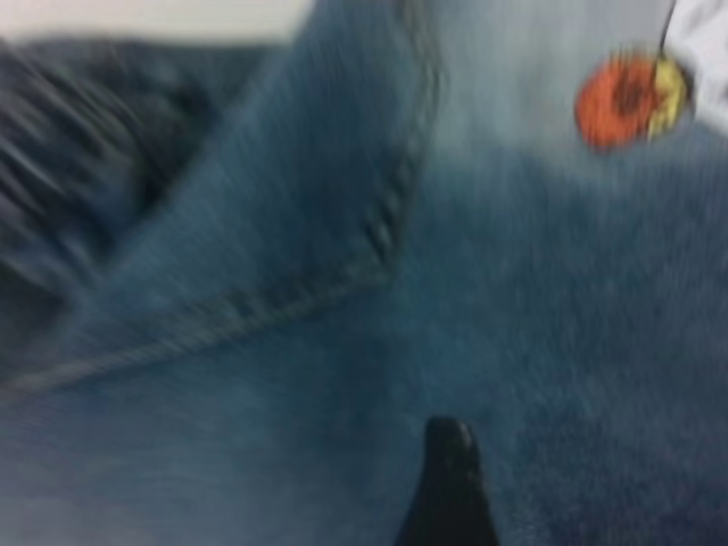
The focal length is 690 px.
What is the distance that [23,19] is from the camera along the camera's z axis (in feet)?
1.303

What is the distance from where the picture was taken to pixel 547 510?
182 millimetres
